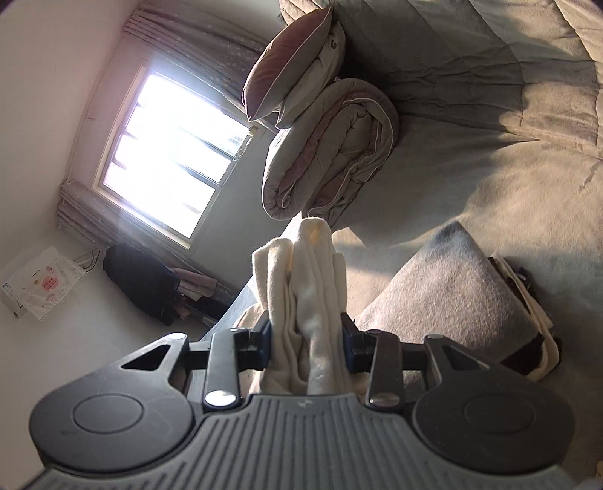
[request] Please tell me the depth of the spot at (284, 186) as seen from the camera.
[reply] 84.7 centimeters
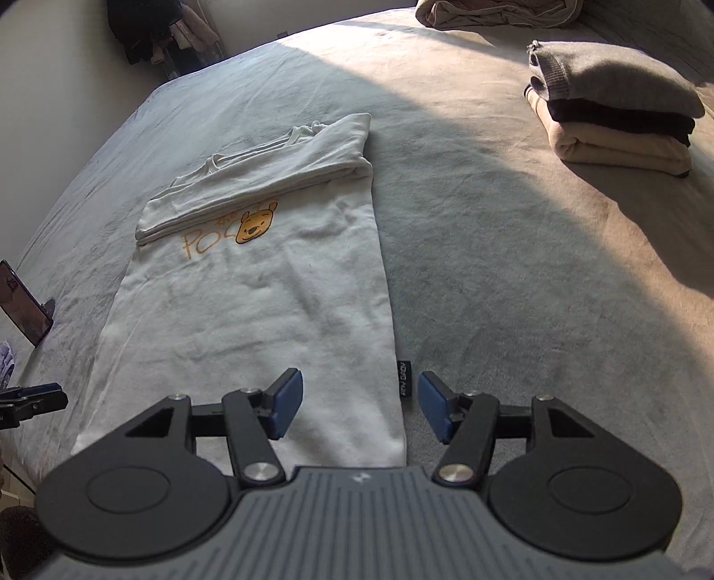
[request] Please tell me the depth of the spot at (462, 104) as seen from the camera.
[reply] 39.0 centimeters
